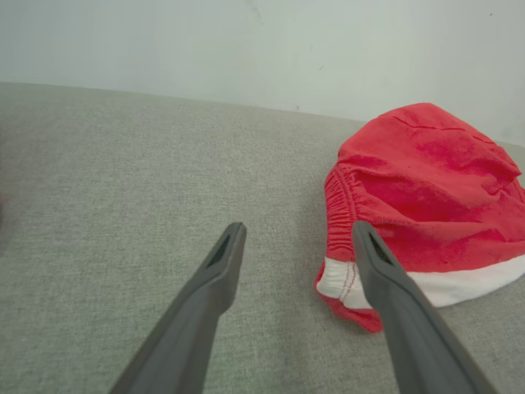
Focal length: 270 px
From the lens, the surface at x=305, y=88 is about 585 millimeters away.
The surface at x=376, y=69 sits 577 millimeters from the camera.
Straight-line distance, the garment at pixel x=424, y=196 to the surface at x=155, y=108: 255 millimeters.
